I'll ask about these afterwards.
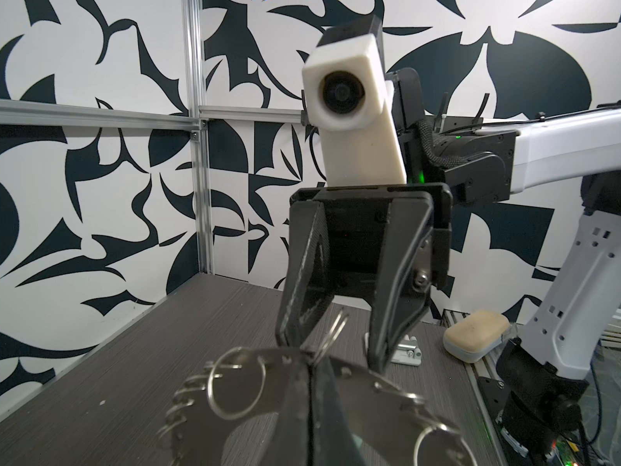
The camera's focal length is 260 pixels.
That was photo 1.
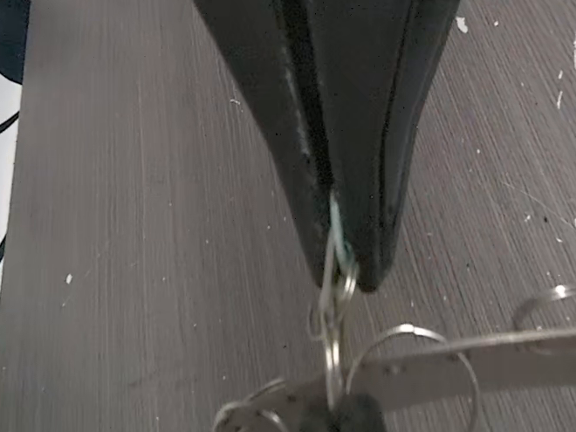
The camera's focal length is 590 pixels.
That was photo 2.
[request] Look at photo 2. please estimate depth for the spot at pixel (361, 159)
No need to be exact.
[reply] 11 cm.
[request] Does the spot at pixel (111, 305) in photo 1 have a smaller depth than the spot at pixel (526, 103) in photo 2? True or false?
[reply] False.
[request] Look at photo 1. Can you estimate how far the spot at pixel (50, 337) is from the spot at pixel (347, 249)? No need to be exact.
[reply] 59 cm.
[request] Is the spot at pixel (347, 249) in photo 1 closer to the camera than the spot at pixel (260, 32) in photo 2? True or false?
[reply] False.
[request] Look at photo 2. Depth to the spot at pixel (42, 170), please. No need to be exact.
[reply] 62 cm.
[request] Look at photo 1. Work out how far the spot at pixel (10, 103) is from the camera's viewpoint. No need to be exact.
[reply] 34 cm.
